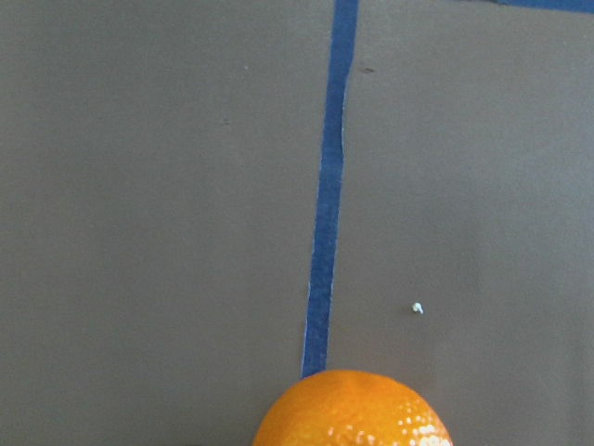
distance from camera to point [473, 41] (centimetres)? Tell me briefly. Somewhere near 18.2 cm.
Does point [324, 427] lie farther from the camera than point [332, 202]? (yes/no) No.
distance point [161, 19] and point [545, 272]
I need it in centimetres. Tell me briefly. approx 19.4 cm
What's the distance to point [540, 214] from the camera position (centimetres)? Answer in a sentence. It's 18.1 cm away.
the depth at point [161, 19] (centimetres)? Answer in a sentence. The camera is 18.0 cm from point [161, 19].
